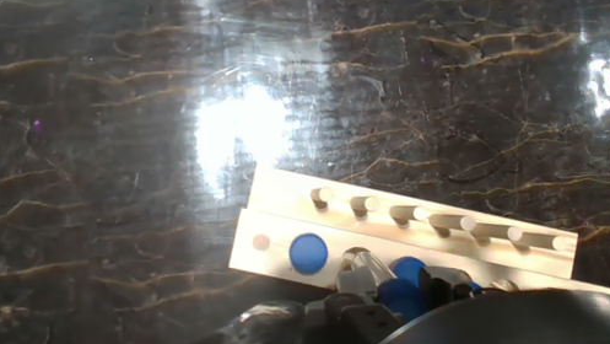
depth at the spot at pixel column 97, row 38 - 403 mm
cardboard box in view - no
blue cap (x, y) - column 307, row 253
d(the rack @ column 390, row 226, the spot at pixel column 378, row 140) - 64 mm
